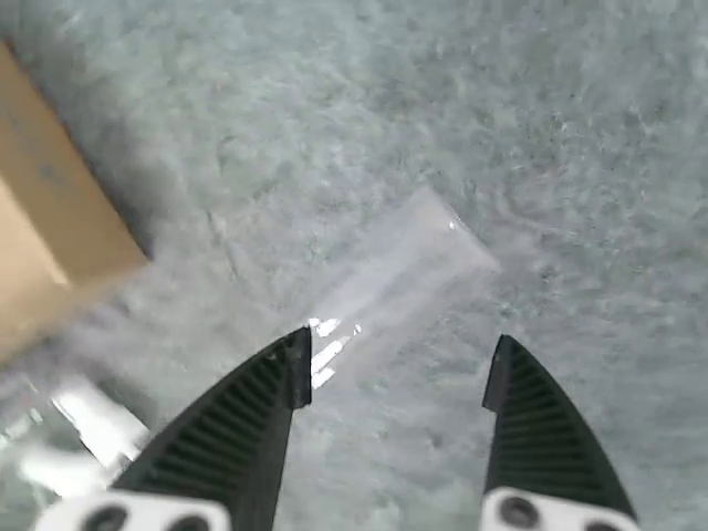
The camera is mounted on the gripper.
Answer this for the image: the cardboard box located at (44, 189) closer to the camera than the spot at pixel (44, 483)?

Yes.

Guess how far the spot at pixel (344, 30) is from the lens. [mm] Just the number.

200

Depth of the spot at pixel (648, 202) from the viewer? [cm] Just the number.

19.9

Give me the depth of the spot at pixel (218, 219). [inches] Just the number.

8.7

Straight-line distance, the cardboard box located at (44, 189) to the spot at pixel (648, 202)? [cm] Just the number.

23.8

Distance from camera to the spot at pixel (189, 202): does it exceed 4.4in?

Yes.

